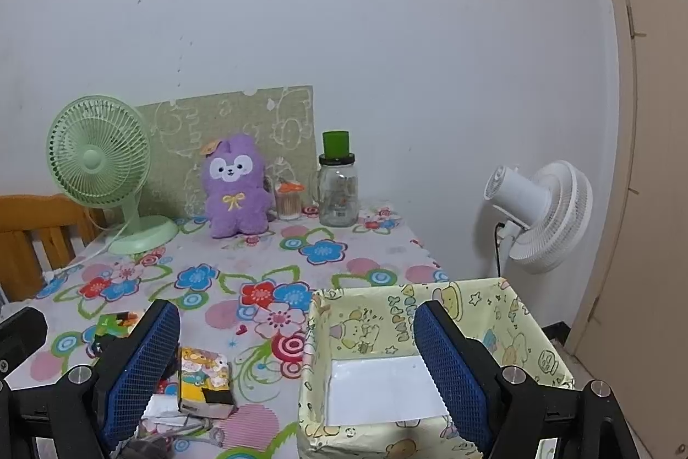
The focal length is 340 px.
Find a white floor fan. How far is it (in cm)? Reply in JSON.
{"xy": [547, 207], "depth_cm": 63.0}
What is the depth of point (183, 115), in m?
0.73
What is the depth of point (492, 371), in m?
0.07
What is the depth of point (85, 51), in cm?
64.9
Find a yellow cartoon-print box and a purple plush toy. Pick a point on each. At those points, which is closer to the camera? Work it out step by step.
Yellow cartoon-print box: pixel (351, 324), depth ≈ 31.2 cm
Purple plush toy: pixel (232, 175), depth ≈ 67.8 cm
Comparison: 31.2 < 67.8
Closer: yellow cartoon-print box
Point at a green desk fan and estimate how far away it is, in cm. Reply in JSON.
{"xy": [98, 138], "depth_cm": 51.6}
